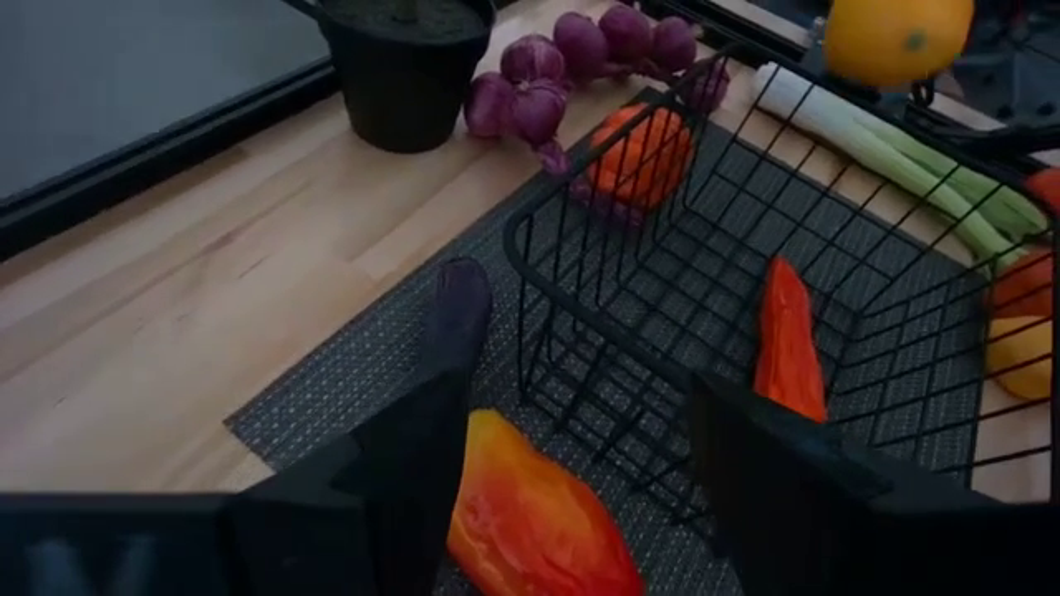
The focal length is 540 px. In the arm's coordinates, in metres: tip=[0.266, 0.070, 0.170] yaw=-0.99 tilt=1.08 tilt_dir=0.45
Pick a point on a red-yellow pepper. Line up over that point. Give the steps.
Red-yellow pepper: pixel (535, 543)
Spot straight below the gripper: (485, 567)
Error right in the picture ≈ 0.018 m
Error up in the picture ≈ 0.007 m
Picture right, in the arm's axes = (cos(yaw), sin(yaw)) = (cos(-0.99), sin(-0.99)) = (0.549, -0.836)
Picture up, in the arm's axes = (-sin(yaw), cos(yaw)) = (0.836, 0.549)
Move = error right × picture right + error up × picture up = 0.018 × (0.549, -0.836) + 0.007 × (0.836, 0.549) = (0.016, -0.011) m
New position = tip + move = (0.266, 0.070) + (0.016, -0.011) = (0.282, 0.059) m
Distance to move = √(0.016² + (-0.011)²) = 0.019 m
Lined up before the move (within 0.02 m)? 0.019 < 0.02, so yes
